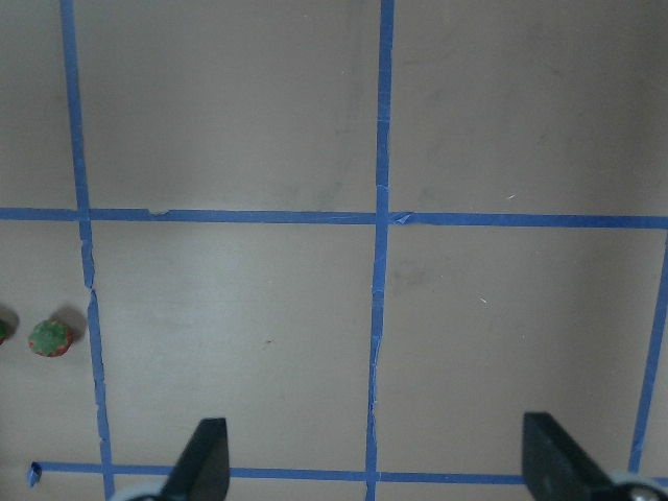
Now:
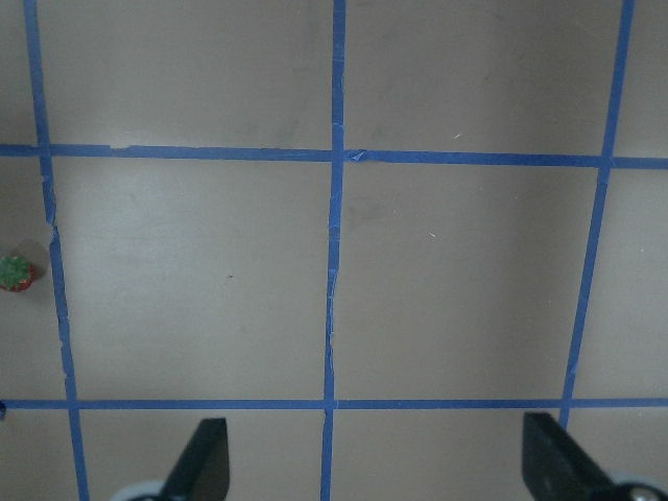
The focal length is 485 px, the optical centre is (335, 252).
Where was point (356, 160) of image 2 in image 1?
[401, 222]
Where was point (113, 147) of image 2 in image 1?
[152, 211]
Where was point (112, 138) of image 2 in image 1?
[151, 202]
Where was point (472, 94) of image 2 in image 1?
[527, 153]
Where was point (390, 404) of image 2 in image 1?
[437, 478]
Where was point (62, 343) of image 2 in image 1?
[97, 407]
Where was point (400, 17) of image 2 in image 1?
[449, 75]
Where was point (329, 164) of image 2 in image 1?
[373, 227]
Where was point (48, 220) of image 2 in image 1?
[87, 284]
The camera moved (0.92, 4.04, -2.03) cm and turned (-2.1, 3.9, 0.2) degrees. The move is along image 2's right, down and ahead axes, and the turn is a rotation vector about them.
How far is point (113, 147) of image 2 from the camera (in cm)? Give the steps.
Same point in image 1: (152, 211)
Lens distortion: small
Corrected for the turn = (152, 211) rotated by (2.1, -3.9, -0.2) degrees = (112, 192)
Disparity in y = 192 − 147 = 45 px
Pixels from centre = 192 − 252 = -60 px
Depth = (focal length × move down − pixels from centre × move ahead) / disparity = (485 × 4.04 − (-60) × (-2.03)) / 45 = (1959.4 − 121.8) / 45 = 1837.6 / 45 = 40.8 cm
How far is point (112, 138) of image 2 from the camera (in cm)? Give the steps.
Same point in image 1: (151, 202)
Lens distortion: small
Corrected for the turn = (151, 202) rotated by (2.1, -3.9, -0.2) degrees = (111, 183)
Disparity in y = 183 − 138 = 45 px
Pixels from centre = 183 − 252 = -69 px
Depth = (focal length × move down − pixels from centre × move ahead) / disparity = (485 × 4.04 − (-69) × (-2.03)) / 45 = (1959.4 − 140.07) / 45 = 1819.33 / 45 = 40.4 cm
